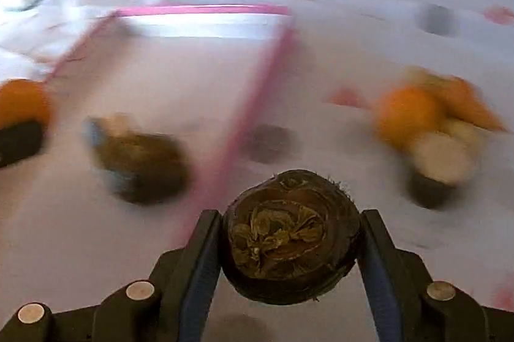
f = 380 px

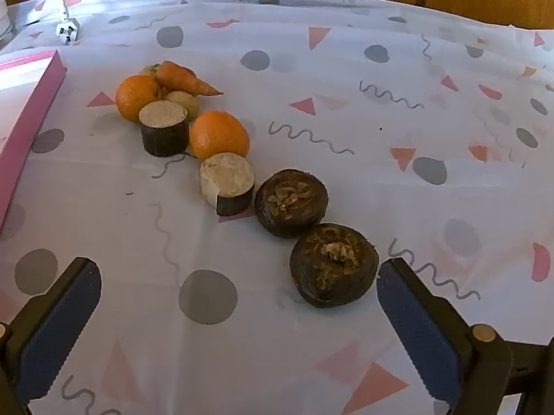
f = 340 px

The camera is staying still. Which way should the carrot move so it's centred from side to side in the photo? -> right
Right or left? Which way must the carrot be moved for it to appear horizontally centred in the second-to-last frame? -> left
